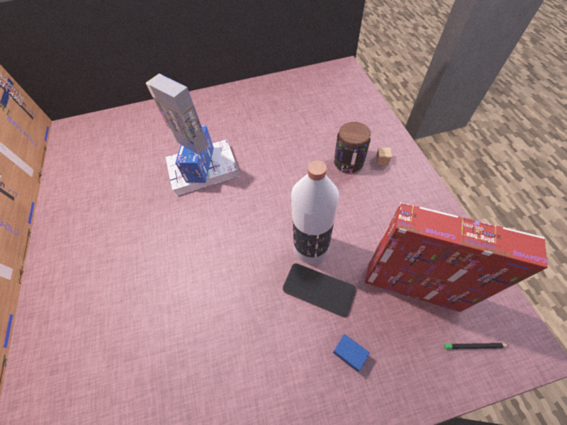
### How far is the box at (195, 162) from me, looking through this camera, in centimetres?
76.1 cm

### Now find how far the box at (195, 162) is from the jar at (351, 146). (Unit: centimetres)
40.6 cm

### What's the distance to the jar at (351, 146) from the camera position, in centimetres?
77.8 cm

